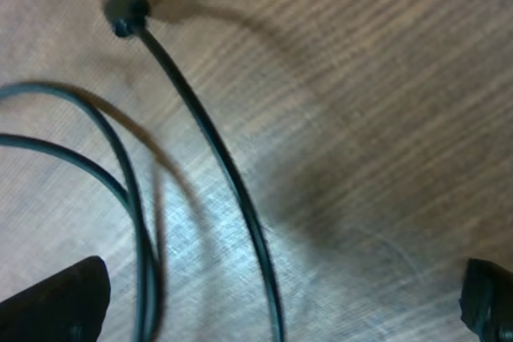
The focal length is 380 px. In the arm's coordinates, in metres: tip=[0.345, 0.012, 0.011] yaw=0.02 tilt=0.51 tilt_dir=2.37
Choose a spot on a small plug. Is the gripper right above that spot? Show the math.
Small plug: at (126, 7)
Where the gripper would land: (318, 246)
Gap right in the picture ≈ -0.074 m
Gap up in the picture ≈ 0.081 m
Picture right, in the arm's axes = (cos(yaw), sin(yaw)) = (cos(0.02), sin(0.02)) = (1.000, 0.020)
Picture up, in the arm's axes = (-sin(yaw), cos(yaw)) = (-0.020, 1.000)
Move = gap right × picture right + gap up × picture up = -0.074 × (1.000, 0.020) + 0.081 × (-0.020, 1.000) = (-0.076, 0.080) m
Target = tip + move = (0.345, 0.012) + (-0.076, 0.080) = (0.269, 0.092) m
Distance to move = √((-0.076)² + 0.080²) = 0.110 m
Lined up (within 0.02 m)? 0.110 ≥ 0.02, so no
